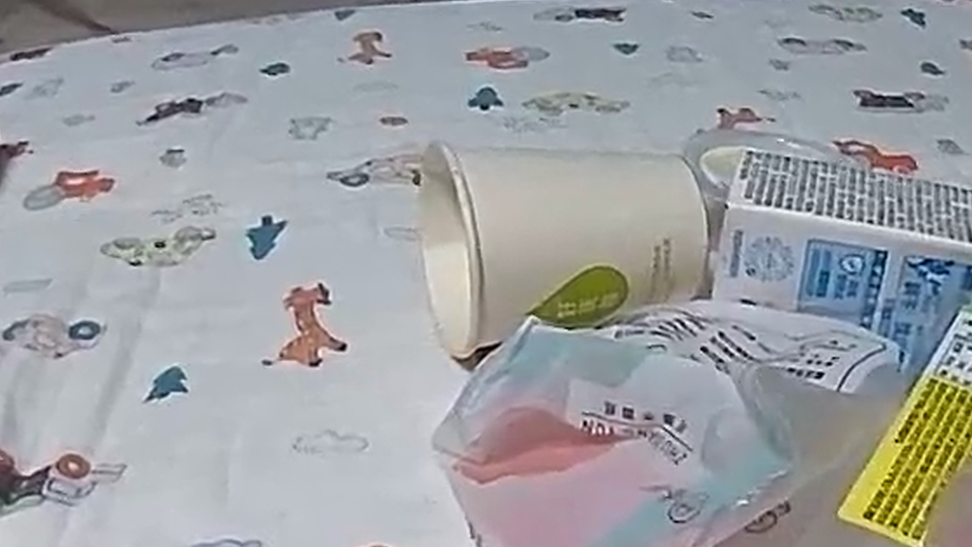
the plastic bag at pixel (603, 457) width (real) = 10.9 cm
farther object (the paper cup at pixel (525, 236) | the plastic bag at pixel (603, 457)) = the paper cup
